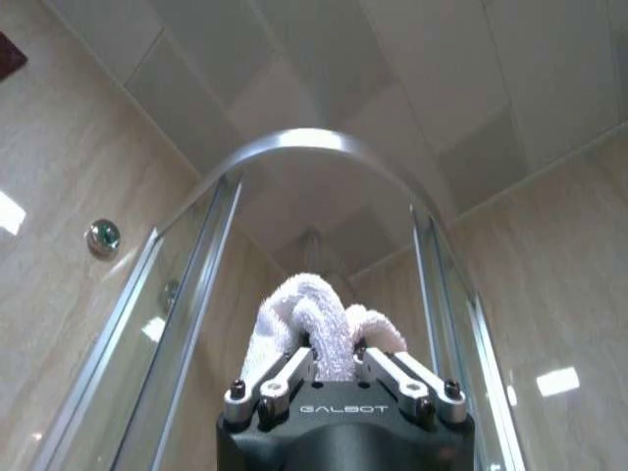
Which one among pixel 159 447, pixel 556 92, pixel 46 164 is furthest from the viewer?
pixel 556 92

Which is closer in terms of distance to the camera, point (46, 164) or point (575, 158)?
point (46, 164)

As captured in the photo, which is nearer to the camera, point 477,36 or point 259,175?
point 477,36

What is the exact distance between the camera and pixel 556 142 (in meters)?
1.221

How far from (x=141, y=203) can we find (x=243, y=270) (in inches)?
19.33

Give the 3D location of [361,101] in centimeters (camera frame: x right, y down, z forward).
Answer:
(17.0, -39.1, 121.1)

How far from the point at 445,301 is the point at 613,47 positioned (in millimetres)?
909

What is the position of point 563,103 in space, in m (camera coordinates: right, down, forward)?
(0.890, -0.366, 1.145)

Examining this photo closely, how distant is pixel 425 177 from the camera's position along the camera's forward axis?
1.346 meters

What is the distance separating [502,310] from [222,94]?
46.90 inches

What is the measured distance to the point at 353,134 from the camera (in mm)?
1270

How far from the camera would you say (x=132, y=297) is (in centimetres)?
100.6

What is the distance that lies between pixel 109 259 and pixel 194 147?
51.1cm

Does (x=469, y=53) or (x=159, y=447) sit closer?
(x=159, y=447)

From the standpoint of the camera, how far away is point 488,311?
1145 millimetres

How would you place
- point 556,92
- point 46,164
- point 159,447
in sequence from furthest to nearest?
1. point 556,92
2. point 46,164
3. point 159,447

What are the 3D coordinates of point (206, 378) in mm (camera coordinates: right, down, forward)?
(-404, 383, 1173)

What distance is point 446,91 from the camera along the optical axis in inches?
45.75

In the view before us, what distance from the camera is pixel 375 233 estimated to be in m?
1.505

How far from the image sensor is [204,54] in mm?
1171

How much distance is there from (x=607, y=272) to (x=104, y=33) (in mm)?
1782

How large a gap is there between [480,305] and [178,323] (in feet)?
3.197

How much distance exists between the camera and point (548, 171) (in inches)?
49.76
